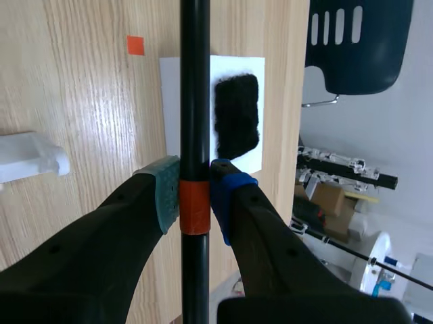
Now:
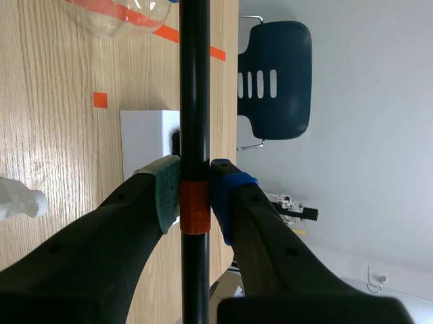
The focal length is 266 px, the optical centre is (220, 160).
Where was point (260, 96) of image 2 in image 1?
[338, 41]
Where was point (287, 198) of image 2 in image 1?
[361, 163]
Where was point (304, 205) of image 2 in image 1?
[381, 171]
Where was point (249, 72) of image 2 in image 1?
[326, 12]
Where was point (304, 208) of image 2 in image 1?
[381, 175]
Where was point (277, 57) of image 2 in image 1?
out of view
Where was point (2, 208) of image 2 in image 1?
[33, 164]
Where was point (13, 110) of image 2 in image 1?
[38, 58]
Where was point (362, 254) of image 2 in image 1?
out of view
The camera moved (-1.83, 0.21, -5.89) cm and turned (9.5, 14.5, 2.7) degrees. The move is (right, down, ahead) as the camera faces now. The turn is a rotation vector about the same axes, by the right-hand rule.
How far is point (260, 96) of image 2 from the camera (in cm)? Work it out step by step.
Match in image 1: (338, 41)
Lens distortion: small
Without the rotation = (338, 41) rotated by (-9.5, -14.5, -2.7) degrees = (256, 94)
Disparity in x = 256 - 260 = -4 px, too small to triangulate
Depth ≈ 110.0 cm
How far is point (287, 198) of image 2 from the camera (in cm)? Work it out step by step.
Match in image 1: (361, 163)
Lens distortion: small
Without the rotation = (361, 163) rotated by (-9.5, -14.5, -2.7) degrees = (286, 201)
Disparity in y = 201 - 198 = 3 px, too small to triangulate
Depth ≈ 181.8 cm
